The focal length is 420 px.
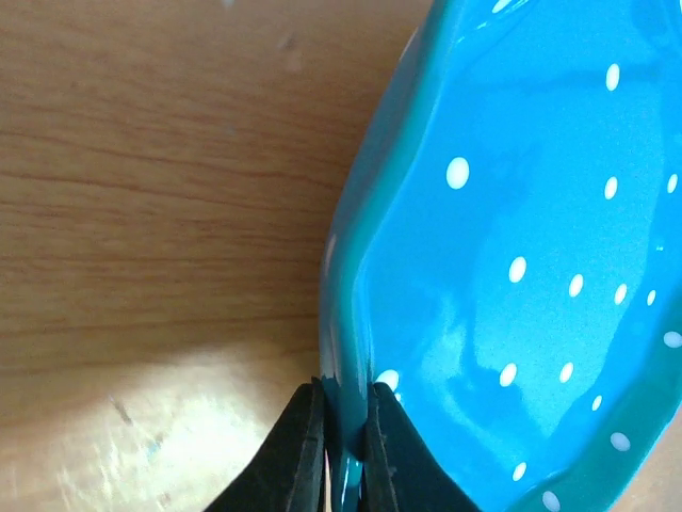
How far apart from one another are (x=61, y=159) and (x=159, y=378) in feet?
0.169

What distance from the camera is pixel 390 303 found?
0.113 meters

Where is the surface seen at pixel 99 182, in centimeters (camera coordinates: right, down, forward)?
(-4.7, -1.5, 8.2)

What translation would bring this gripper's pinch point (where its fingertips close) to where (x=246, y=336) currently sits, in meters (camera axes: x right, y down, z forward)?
(-0.025, -0.014, 0.013)

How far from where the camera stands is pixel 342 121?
0.368ft

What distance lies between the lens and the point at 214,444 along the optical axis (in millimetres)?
109

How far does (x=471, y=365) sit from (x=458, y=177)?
63 mm

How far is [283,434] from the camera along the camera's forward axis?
0.221ft

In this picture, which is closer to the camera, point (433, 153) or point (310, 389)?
point (310, 389)

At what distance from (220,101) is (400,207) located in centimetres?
5.0

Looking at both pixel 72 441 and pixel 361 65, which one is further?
pixel 361 65

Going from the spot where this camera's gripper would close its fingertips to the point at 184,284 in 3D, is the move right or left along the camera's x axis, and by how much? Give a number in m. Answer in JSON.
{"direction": "left", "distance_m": 0.037}

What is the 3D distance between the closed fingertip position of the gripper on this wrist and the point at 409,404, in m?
0.037

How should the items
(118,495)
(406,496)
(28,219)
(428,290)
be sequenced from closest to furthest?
(406,496)
(28,219)
(118,495)
(428,290)

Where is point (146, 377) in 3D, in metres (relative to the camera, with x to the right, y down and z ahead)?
(-0.044, 0.028, 0.095)

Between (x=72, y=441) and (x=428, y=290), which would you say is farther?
(x=428, y=290)

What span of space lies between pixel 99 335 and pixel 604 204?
16.8 cm

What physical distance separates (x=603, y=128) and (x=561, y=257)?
46mm

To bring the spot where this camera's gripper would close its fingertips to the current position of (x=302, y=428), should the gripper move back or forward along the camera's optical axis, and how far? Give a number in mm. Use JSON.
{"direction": "back", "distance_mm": 25}

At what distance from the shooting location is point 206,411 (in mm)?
106

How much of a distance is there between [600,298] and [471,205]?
3.57 inches

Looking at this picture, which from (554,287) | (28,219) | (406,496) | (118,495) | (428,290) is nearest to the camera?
(406,496)

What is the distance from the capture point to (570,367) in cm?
17.6

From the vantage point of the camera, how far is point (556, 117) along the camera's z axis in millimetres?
131

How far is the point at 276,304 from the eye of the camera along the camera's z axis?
0.112 metres

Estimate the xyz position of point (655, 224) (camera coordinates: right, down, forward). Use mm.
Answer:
(134, -14, 174)

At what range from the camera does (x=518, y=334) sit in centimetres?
15.0
